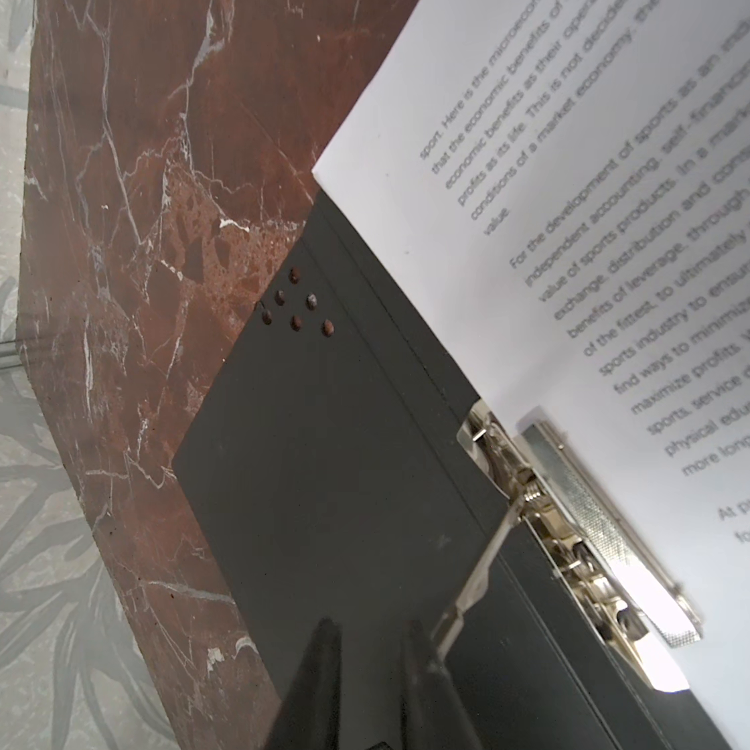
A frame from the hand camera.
Hey, is the shiny knurled metal clip within 50 mm of your fingertips right now?
No

Lateral offset direction of the metal clip lever near [449, 625] relative to the TCP: left or right?
right

Advance the TCP 100 mm along its approach direction: would it remain short of the metal clip lever near [449, 625]?
No

